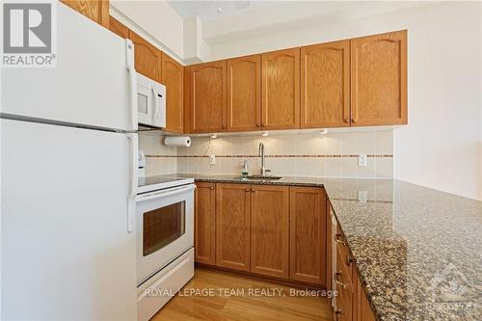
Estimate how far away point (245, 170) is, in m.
2.51
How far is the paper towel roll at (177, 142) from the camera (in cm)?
251.8
